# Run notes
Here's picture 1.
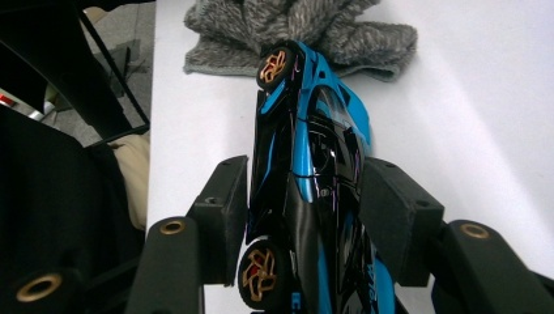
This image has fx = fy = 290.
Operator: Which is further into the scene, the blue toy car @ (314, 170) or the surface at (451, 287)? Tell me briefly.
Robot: Farther: the blue toy car @ (314, 170)
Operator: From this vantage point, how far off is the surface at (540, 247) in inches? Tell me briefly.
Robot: About 5.3 inches.
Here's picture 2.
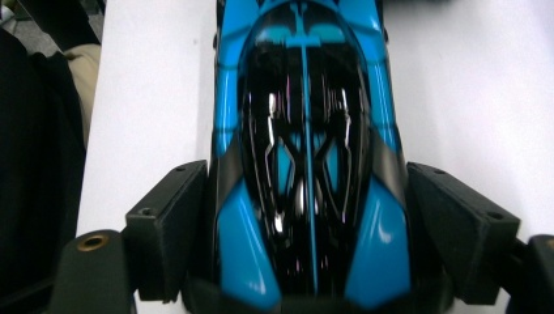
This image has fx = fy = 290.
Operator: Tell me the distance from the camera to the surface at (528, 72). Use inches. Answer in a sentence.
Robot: Its depth is about 4.9 inches.
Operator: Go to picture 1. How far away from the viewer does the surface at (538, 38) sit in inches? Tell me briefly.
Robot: Approximately 7.5 inches.
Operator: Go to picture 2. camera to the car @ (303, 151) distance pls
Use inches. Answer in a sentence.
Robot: The car @ (303, 151) sits about 2.9 inches away.
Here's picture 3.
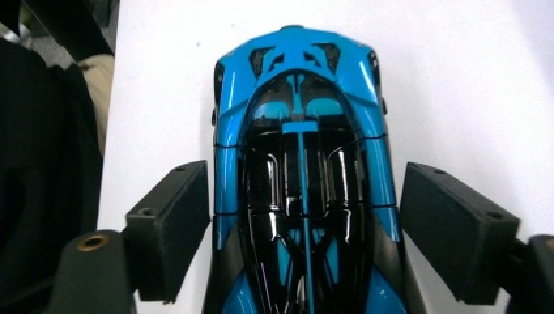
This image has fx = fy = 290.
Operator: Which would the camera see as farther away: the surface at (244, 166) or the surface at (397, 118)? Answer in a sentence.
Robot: I think the surface at (397, 118).
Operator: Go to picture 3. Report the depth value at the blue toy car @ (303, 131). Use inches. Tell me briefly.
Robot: Estimated at 3.1 inches.
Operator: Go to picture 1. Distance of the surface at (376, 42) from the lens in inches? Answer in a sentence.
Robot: The depth is 6.6 inches.
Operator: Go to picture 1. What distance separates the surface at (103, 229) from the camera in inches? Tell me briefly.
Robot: Depth: 9.5 inches.
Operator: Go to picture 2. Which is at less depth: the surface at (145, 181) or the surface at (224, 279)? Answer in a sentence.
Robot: The surface at (224, 279) is closest.
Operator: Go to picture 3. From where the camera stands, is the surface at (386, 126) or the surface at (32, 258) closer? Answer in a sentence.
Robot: The surface at (386, 126) is closer to the camera.
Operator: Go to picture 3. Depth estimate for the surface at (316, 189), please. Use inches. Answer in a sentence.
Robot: It's roughly 3.0 inches from the lens.
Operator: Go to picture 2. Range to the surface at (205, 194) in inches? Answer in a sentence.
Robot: It's 3.3 inches away.
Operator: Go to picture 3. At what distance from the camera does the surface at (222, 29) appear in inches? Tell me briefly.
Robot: 6.1 inches.
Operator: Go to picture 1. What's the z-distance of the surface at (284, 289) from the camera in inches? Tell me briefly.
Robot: 3.2 inches, roughly.
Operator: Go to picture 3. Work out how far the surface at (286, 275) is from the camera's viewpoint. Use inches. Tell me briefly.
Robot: Close to 2.8 inches.
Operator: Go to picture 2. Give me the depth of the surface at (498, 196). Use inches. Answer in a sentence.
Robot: It's 4.2 inches away.
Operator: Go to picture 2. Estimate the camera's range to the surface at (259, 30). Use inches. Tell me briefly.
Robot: 3.4 inches, roughly.
